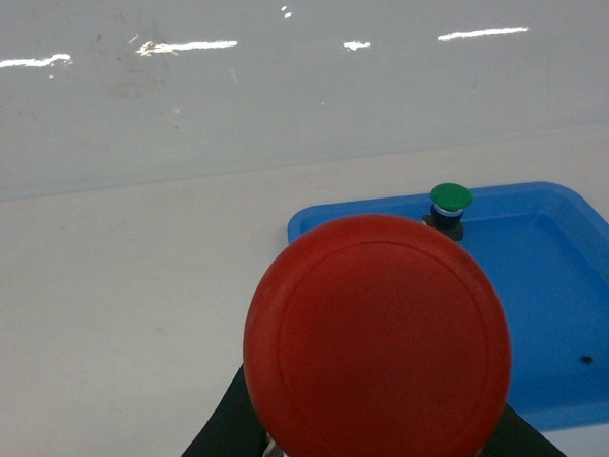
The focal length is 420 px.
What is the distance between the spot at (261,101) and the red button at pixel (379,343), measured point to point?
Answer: 21.4 inches.
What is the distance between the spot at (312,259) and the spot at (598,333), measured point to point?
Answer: 15.9 inches.
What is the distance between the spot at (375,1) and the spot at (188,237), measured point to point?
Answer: 14.7 inches.
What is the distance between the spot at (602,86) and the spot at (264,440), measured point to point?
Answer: 29.8 inches.
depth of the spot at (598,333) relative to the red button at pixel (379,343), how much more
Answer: 11.8 inches.
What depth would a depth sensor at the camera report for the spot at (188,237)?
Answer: 19.4 inches.
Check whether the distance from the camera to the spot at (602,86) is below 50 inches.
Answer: Yep.
